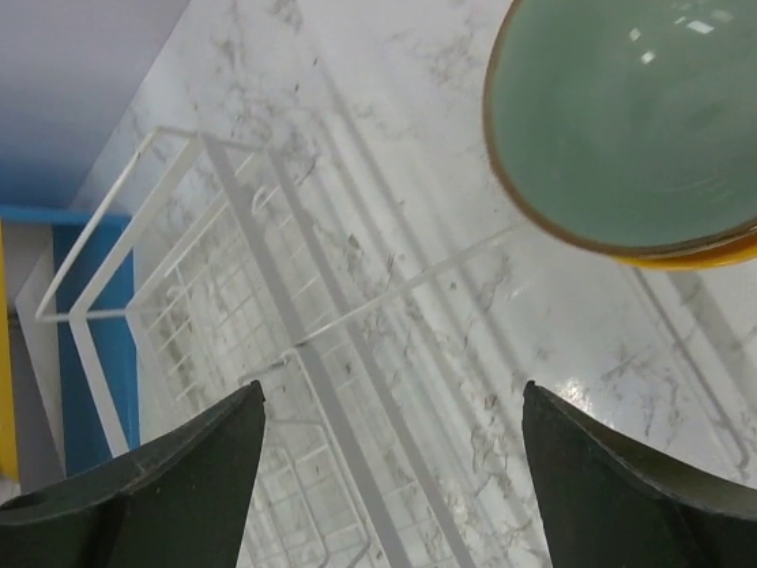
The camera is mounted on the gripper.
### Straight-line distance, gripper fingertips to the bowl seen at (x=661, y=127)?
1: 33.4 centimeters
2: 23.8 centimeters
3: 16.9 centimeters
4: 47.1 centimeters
3

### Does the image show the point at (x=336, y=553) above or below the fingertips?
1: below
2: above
1

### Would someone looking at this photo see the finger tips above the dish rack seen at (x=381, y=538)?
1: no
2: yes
2

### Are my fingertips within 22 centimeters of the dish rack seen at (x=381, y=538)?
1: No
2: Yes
2

